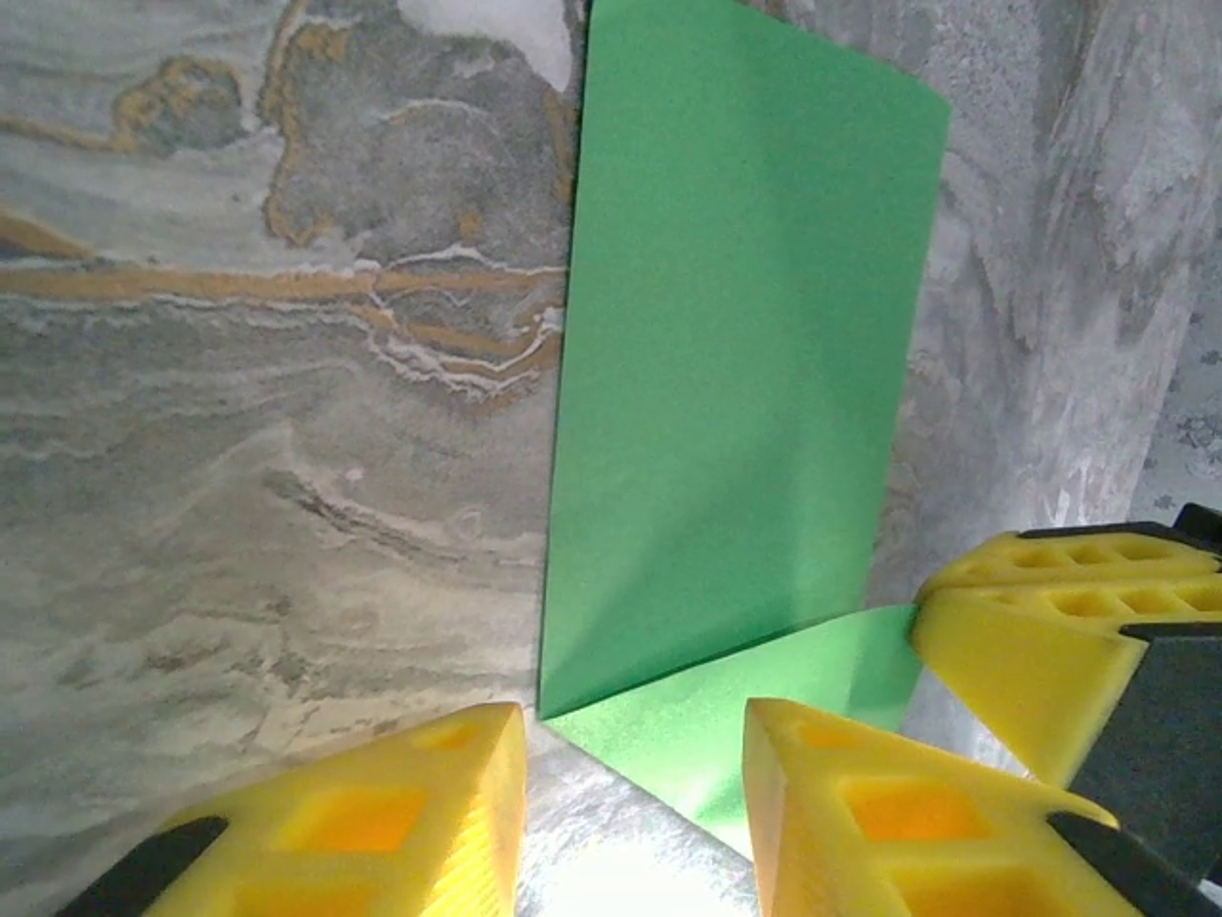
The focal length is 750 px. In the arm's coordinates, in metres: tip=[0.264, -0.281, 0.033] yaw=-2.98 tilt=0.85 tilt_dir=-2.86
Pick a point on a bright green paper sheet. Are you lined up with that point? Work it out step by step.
Bright green paper sheet: at (757, 180)
Spot straight below the gripper: (528, 677)
Offset right in the image: about 0.047 m
Offset up in the image: about 0.065 m
Image right, in the arm's axes = (cos(yaw), sin(yaw)) = (cos(-2.98), sin(-2.98)) = (-0.987, -0.161)
Image up, in the arm's axes = (-sin(yaw), cos(yaw)) = (0.161, -0.987)
Move = offset right * image right + offset up * image up = 0.047 * (-0.987, -0.161) + 0.065 * (0.161, -0.987) = (-0.036, -0.072) m
New position = tip + move = (0.264, -0.281) + (-0.036, -0.072) = (0.228, -0.353) m
Length of the move = sqrt((-0.036)^2 + (-0.072)^2) = 0.080 m
Lined up (within 0.02 m)? 0.080 >= 0.02, so no
